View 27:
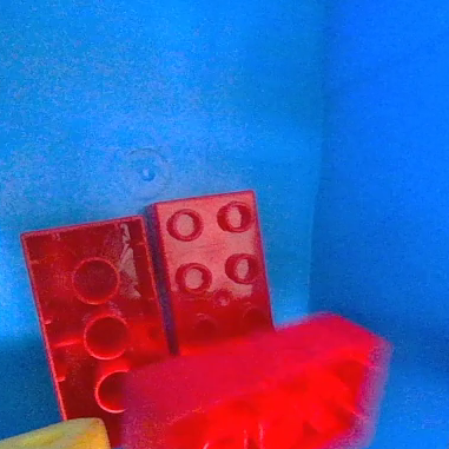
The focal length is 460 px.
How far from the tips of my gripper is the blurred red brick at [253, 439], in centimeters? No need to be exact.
The blurred red brick at [253, 439] is located 1 centimeter from the end effector's fingertips.
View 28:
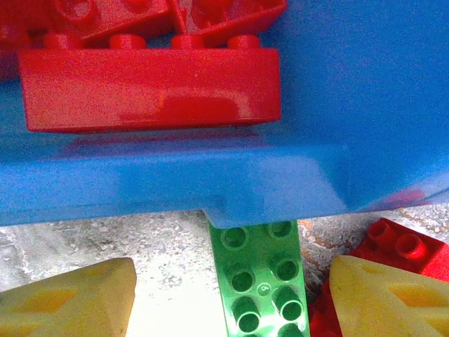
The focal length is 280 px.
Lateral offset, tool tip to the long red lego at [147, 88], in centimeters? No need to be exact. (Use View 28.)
Measured sideways from the fingers, the position of the long red lego at [147, 88] is 2 centimeters to the left.
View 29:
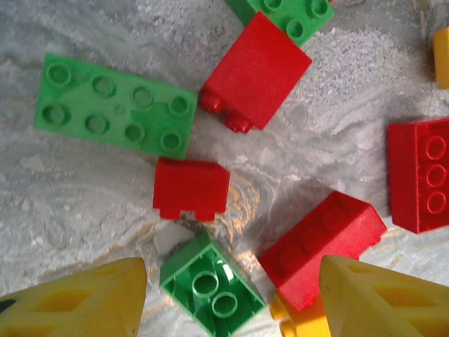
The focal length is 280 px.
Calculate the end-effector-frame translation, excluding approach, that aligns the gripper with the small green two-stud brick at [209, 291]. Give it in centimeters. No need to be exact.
Lining up the fingers on the small green two-stud brick at [209, 291] means moving them 1 centimeter to the left and 4 centimeters down.
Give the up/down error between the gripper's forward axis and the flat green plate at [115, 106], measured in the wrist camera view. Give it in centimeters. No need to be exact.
In the wrist camera image, the vertical offset of the flat green plate at [115, 106] from the gripper's pointing line is 5 centimeters up.
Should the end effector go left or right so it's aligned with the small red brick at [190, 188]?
Measured against the claw, the small red brick at [190, 188] lies left.
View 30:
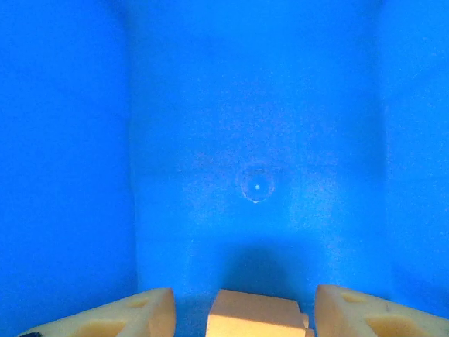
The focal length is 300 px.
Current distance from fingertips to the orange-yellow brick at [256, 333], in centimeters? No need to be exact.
The gap between the jaw tips and the orange-yellow brick at [256, 333] is about 3 centimeters.
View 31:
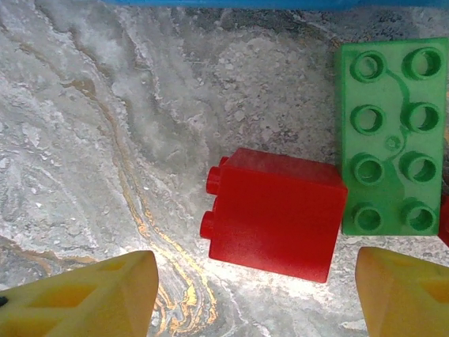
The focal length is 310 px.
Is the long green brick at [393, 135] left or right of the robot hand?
Relative to the end effector, the long green brick at [393, 135] falls on the right.
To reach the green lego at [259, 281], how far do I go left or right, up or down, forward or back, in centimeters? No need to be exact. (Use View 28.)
My fingers reach the green lego at [259, 281] once I move 1 centimeter to the right, 1 centimeter down and 0 centimeters forward.
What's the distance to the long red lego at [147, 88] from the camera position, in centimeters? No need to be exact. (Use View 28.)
Along the camera's viewing axis, the long red lego at [147, 88] is 7 centimeters out.
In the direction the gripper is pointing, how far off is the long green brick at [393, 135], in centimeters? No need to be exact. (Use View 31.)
The approach-axis offset between the TCP and the long green brick at [393, 135] is 2 centimeters.
